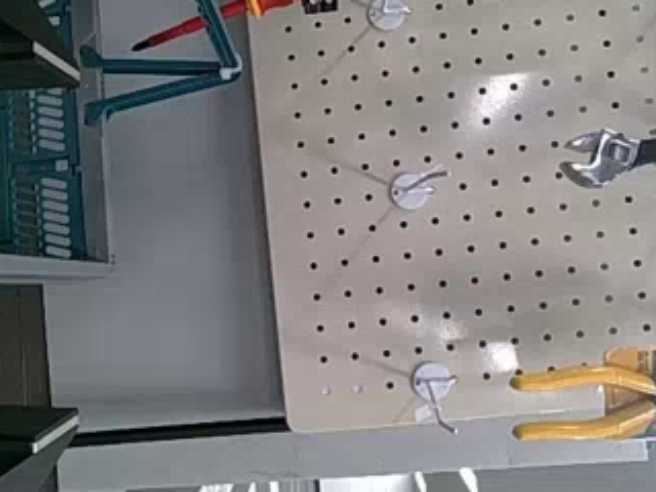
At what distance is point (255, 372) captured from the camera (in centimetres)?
45.1

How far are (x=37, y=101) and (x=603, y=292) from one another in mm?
505

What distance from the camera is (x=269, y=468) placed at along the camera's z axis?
450 mm

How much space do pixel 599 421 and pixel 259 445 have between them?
302mm

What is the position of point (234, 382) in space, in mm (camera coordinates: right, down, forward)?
(-97, 141, 450)

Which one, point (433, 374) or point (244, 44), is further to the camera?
point (244, 44)

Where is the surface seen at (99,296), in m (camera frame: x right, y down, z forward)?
(-0.246, 0.054, 0.458)

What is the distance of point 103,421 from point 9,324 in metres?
0.139

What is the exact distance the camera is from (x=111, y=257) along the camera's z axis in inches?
12.64

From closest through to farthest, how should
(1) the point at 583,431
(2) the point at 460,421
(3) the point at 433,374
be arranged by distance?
(1) the point at 583,431
(3) the point at 433,374
(2) the point at 460,421

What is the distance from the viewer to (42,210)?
1.053ft

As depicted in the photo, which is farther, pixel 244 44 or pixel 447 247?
pixel 244 44

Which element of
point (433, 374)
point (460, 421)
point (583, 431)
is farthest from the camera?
point (460, 421)

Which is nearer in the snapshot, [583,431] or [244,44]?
[583,431]

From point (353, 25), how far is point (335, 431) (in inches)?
15.77

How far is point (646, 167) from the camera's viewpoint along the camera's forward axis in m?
0.420

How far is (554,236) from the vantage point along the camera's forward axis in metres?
0.416

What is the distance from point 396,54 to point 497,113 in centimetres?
10.9

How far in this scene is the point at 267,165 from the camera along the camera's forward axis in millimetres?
423

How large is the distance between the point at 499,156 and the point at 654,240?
156mm

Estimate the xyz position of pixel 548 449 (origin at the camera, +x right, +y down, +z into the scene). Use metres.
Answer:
(0.211, 0.197, 0.438)

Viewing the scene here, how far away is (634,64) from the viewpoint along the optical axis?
0.424m

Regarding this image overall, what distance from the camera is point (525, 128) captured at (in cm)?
42.1
